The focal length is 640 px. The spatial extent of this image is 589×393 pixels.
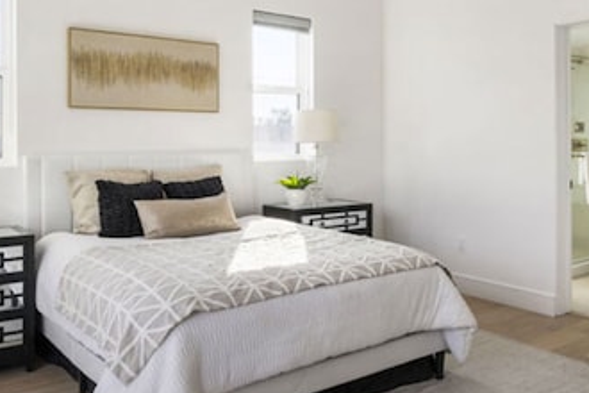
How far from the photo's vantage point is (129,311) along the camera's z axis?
2.67 metres

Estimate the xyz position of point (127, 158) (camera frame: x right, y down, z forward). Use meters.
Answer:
(-1.11, -0.27, 4.56)

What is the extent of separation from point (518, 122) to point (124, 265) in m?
2.95

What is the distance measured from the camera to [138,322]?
2.60 m

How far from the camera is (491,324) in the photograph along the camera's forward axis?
14.1ft

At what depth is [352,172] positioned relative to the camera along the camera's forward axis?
5687 mm

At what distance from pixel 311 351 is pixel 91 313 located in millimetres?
998

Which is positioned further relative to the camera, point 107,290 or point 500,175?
point 500,175

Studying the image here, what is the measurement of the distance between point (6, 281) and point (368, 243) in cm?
199

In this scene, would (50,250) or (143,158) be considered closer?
(50,250)

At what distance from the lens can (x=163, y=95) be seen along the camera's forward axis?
4.69 m

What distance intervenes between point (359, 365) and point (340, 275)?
44 centimetres

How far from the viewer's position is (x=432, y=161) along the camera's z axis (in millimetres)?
5359

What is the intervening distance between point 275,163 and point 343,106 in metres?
0.84

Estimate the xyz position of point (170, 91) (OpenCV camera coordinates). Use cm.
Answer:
(-86, -75, 472)

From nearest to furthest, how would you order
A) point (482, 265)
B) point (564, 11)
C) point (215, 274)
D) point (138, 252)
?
point (215, 274) → point (138, 252) → point (564, 11) → point (482, 265)

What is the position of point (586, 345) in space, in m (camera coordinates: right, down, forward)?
(1.80, 0.93, 3.76)

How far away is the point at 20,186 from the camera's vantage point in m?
4.27

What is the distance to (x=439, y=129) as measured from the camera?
17.2ft

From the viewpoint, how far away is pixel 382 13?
5.80 m

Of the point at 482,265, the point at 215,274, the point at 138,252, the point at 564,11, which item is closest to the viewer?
the point at 215,274

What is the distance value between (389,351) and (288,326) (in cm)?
67

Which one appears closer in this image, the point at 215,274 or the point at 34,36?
the point at 215,274
